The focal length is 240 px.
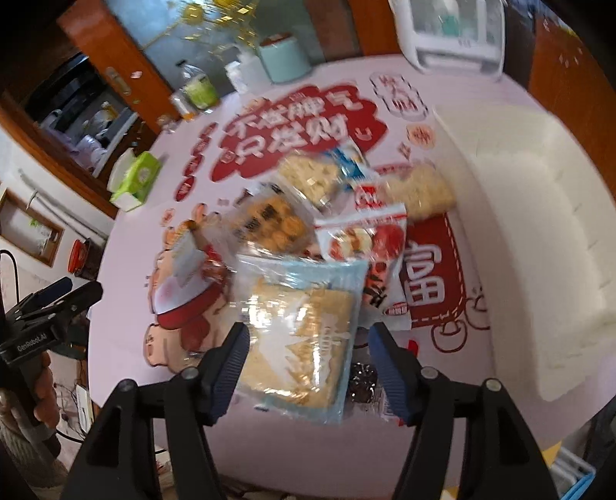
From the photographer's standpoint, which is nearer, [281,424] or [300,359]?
[300,359]

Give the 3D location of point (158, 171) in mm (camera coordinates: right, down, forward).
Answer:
(-389, -241, 483)

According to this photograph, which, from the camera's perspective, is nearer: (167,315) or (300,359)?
(300,359)

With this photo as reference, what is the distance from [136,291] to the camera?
0.344m

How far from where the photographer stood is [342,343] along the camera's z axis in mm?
178

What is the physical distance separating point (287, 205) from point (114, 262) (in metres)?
0.463

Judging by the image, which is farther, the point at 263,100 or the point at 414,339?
the point at 263,100

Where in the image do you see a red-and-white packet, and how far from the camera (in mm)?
(362, 239), 213 mm

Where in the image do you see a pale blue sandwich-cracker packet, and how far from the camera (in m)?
(303,339), 0.185 m

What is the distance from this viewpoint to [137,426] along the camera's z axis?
49 mm

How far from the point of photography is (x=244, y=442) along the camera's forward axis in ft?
0.672

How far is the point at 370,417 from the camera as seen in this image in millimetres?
186

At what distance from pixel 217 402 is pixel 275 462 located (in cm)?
20.5

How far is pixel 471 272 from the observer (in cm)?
20.7

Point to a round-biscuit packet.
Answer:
(269,223)

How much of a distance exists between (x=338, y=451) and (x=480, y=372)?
161 mm

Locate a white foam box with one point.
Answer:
[539, 215]

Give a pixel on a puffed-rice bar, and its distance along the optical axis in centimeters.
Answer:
(419, 192), 22.1 centimeters

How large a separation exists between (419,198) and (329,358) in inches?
7.05

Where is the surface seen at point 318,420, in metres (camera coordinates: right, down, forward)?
(0.009, 0.138, 0.176)

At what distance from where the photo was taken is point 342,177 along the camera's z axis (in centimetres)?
26.9

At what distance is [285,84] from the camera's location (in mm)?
477
